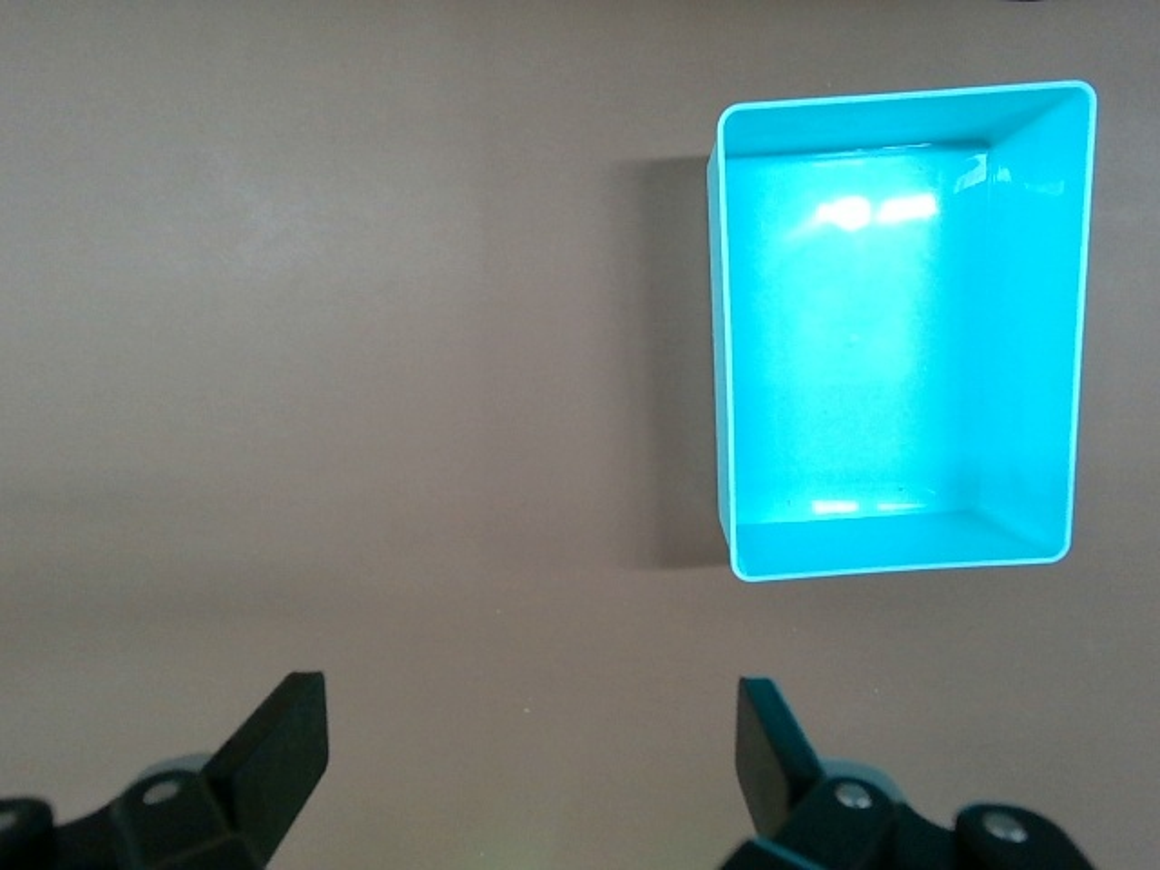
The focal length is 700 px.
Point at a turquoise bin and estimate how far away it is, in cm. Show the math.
Location: (1073, 327)
Opposite edges: (900, 94), (916, 569)
Size in the image = sqrt((916 - 900)^2 + (569 - 94)^2) = 475 px
True size ≈ 32.7 cm
Distance from the camera = focal length * true size / size in the image = 700 * 32.7 / 475 = 48.2 cm
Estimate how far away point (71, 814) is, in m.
0.651
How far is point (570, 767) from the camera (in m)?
0.641
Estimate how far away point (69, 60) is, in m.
0.536
